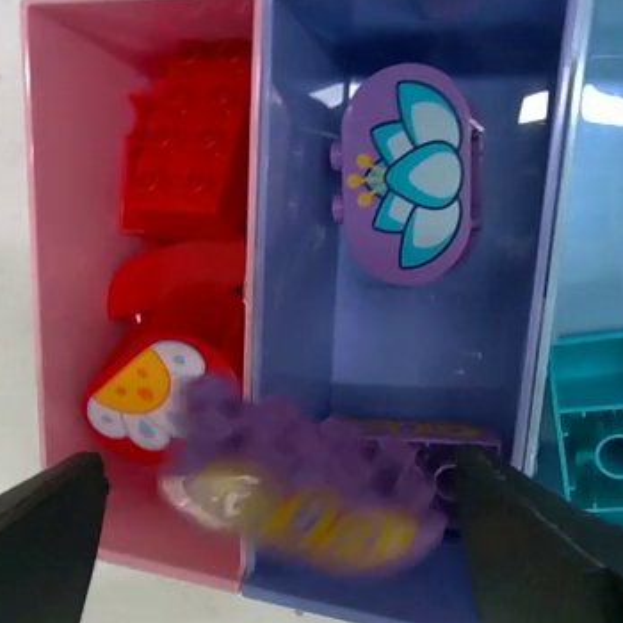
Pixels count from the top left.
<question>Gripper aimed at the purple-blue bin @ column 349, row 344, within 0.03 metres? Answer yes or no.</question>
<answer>No.</answer>
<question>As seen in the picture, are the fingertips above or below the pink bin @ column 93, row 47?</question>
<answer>Below.</answer>
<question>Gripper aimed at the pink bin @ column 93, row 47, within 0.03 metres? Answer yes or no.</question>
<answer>No.</answer>
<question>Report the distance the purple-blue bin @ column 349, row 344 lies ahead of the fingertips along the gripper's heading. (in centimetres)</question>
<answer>Approximately 9.0 centimetres.</answer>
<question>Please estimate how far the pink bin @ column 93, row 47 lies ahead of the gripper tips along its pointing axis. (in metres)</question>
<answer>Approximately 0.140 metres.</answer>
